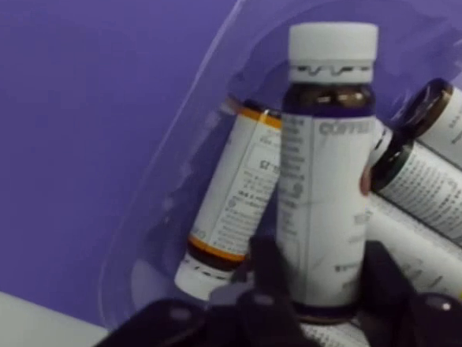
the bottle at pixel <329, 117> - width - 0.8 inches
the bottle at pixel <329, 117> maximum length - 3.0 inches
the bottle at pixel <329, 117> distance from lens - 5.6 inches
